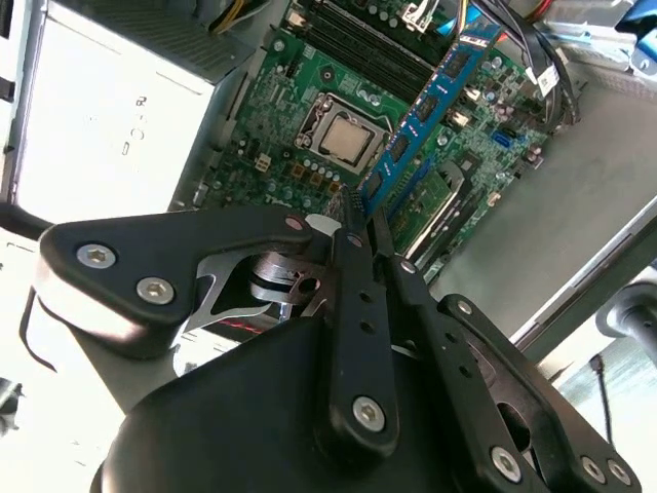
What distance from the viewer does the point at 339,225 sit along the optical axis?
0.460 ft

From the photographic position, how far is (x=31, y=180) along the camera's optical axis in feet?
0.71

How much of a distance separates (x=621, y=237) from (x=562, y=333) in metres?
0.07

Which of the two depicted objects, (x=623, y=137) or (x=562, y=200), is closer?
(x=623, y=137)

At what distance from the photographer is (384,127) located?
34.4 centimetres

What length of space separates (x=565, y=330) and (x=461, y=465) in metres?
0.23

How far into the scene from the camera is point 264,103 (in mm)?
335

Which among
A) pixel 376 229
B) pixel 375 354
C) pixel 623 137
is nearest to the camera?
pixel 375 354

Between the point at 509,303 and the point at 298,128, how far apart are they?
224mm

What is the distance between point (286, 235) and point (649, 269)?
0.50 meters

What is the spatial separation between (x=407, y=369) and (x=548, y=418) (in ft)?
0.11

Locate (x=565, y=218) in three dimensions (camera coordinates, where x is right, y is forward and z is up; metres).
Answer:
(0.178, 0.302, 0.019)

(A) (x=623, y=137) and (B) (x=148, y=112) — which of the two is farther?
(A) (x=623, y=137)

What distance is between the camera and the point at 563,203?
31.0 centimetres

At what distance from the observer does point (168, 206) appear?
22.7 centimetres

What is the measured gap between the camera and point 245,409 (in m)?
0.07

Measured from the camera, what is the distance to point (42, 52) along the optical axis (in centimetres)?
18.4

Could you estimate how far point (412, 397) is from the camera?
0.08 metres

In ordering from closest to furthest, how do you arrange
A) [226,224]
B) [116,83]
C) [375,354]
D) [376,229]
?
[375,354] → [226,224] → [376,229] → [116,83]

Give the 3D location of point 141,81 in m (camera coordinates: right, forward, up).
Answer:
(-0.088, 0.192, 0.077)

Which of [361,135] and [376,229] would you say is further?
[361,135]

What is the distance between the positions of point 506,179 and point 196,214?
1.106ft

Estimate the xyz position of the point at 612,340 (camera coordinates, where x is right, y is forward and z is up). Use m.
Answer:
(0.352, 0.497, -0.120)
